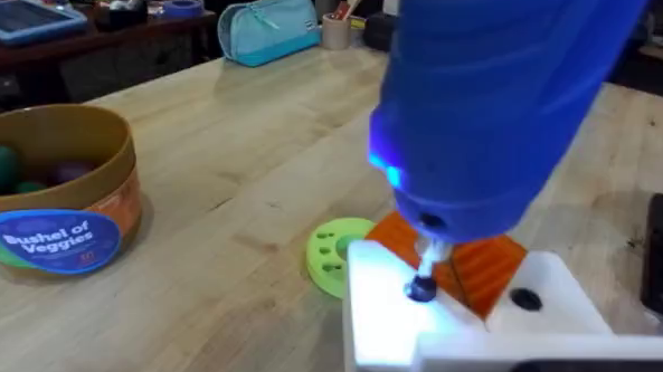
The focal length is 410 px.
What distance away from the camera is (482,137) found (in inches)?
4.53

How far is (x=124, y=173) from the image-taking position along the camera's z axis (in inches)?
13.26

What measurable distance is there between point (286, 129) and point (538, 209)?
0.340 metres

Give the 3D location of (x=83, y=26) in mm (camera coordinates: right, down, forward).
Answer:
(-695, -448, 1139)

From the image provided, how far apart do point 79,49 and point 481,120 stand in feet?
4.293

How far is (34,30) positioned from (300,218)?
3.389 feet

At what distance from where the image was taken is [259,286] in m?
0.356

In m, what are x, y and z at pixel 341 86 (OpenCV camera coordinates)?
(0.018, -0.174, 0.712)

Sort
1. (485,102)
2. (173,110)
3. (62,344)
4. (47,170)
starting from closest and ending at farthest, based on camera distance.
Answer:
(485,102) → (62,344) → (47,170) → (173,110)

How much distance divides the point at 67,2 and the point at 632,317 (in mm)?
1615

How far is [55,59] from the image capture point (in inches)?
43.72

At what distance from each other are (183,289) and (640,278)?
0.429 metres

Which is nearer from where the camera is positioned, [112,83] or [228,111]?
[228,111]

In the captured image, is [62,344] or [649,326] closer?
[62,344]

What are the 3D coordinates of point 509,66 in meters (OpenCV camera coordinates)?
(0.044, -0.030, 0.102)

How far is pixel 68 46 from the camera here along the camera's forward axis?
110.0cm

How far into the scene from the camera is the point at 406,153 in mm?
130

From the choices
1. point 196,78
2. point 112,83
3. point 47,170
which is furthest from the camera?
point 112,83

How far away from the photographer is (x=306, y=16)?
32.93 inches

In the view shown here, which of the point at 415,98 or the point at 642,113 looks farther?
the point at 642,113

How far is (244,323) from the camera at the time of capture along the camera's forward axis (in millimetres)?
327

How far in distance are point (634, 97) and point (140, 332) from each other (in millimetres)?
886

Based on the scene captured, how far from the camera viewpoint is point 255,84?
693 mm
